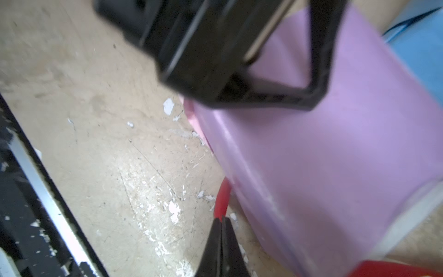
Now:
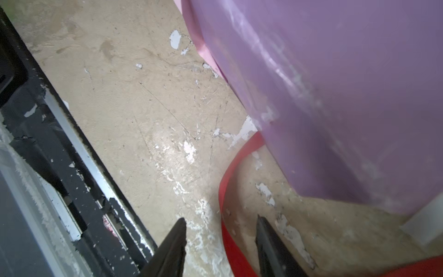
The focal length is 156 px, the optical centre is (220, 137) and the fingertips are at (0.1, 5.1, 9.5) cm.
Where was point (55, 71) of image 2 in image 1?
[29, 116]
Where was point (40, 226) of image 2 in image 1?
out of view
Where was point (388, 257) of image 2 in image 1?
out of view
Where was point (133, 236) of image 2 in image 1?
out of view
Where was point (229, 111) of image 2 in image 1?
[213, 176]
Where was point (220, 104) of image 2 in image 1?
[206, 169]
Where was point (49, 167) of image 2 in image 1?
[2, 226]
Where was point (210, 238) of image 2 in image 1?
out of view
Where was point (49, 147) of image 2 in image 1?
[6, 201]
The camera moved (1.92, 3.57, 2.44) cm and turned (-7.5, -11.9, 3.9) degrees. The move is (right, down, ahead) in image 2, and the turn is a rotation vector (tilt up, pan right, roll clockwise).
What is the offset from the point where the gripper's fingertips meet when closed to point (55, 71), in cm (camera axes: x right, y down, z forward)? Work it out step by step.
Match in image 1: (29, 116)
Lens distortion: small, but non-square pixels can throw off triangulation
Depth by eye ≈ 16.9 cm
Right of the camera ≈ -18.0 cm
Down from the camera ≈ -6.7 cm
Offset = (right, down, depth) − fingertips = (-18.0, -6.7, 16.9) − (0.1, 5.1, 9.5) = (-18.1, -11.8, 7.4) cm
Is that point where the fingertips would close? no
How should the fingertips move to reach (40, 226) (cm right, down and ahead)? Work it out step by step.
Match in image 1: out of view, so can't triangulate
Depth by eye ≈ 14.6 cm
Right of the camera ≈ -16.9 cm
Down from the camera ≈ 7.7 cm
Offset = (right, down, depth) − fingertips = (-16.9, 7.7, 14.6) − (0.1, 5.1, 9.5) = (-17.0, 2.6, 5.1) cm
Is that point where the fingertips would close? no
